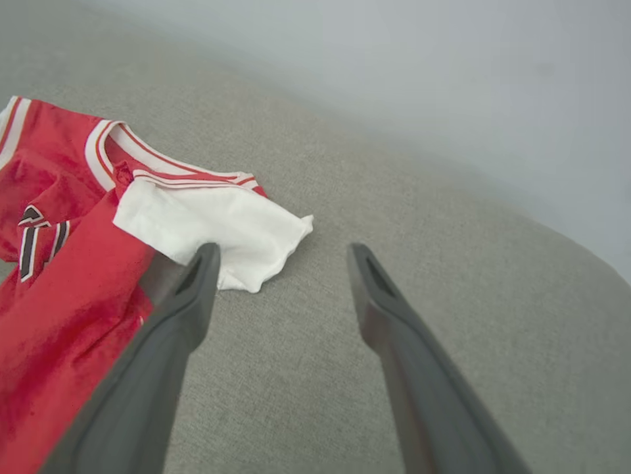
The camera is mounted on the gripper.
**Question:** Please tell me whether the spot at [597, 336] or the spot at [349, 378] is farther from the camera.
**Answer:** The spot at [597, 336].

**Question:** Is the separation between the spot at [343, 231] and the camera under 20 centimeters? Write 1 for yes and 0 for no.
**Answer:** 0

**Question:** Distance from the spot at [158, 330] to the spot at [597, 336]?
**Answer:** About 39.8 centimeters.

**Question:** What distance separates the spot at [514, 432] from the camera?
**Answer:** About 25.6 centimeters.

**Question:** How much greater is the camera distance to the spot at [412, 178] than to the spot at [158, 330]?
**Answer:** About 28.9 centimeters.

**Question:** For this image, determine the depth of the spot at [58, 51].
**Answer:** About 33.9 centimeters.

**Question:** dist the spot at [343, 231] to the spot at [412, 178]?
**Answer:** About 11.6 centimeters.

